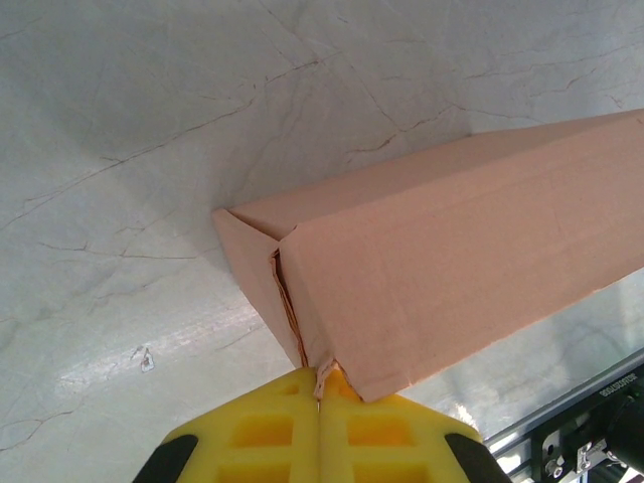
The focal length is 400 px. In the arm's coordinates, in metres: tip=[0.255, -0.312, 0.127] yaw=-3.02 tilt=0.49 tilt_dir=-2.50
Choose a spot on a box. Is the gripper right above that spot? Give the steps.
Box: pixel (385, 271)
Spot straight below the gripper: (227, 278)
Offset right in the picture ≈ 0.014 m
Offset up in the picture ≈ 0.030 m
Picture right, in the arm's axes = (cos(yaw), sin(yaw)) = (cos(-3.02), sin(-3.02)) = (-0.993, -0.121)
Picture up, in the arm's axes = (-sin(yaw), cos(yaw)) = (0.121, -0.993)
Move = offset right * picture right + offset up * picture up = 0.014 * (-0.993, -0.121) + 0.030 * (0.121, -0.993) = (-0.010, -0.031) m
Goal = tip + move = (0.255, -0.312) + (-0.010, -0.031) = (0.245, -0.343) m
Length of the move = sqrt((-0.010)^2 + (-0.031)^2) = 0.033 m
Lined up (within 0.02 m)? 0.033 >= 0.02, so no
